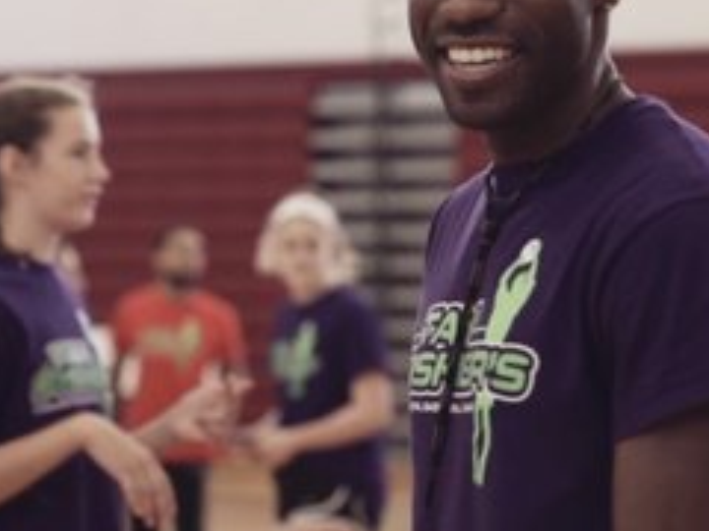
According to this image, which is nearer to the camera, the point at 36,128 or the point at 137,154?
the point at 36,128

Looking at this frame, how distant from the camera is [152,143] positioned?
1554 cm

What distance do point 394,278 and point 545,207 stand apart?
41.3 ft

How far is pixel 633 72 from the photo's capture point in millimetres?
13929

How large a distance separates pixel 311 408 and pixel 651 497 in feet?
18.6

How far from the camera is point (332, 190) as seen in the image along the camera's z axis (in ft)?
49.4

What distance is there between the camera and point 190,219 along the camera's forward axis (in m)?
15.5

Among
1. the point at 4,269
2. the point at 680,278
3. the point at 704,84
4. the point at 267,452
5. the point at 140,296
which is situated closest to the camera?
the point at 680,278

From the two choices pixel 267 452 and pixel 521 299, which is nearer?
pixel 521 299

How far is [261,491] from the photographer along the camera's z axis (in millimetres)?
14512

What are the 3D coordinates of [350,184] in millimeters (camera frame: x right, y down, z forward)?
(-28, -519, 14968)

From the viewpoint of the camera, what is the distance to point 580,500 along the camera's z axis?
2.15 meters

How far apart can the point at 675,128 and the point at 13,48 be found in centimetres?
1419

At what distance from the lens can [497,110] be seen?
2210mm

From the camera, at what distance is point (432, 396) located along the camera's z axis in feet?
7.59

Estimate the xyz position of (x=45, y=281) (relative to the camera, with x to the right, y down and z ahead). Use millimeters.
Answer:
(-548, 29, 4161)

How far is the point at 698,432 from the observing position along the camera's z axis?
6.67 ft

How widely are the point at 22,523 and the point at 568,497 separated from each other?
1.97 m

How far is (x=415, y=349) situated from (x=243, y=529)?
410 inches

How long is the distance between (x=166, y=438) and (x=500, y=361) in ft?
6.37

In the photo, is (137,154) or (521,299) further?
(137,154)

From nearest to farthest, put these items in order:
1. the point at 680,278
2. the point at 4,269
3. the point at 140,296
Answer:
the point at 680,278
the point at 4,269
the point at 140,296

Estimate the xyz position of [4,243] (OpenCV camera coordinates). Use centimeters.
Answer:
(-62, -4, 417)
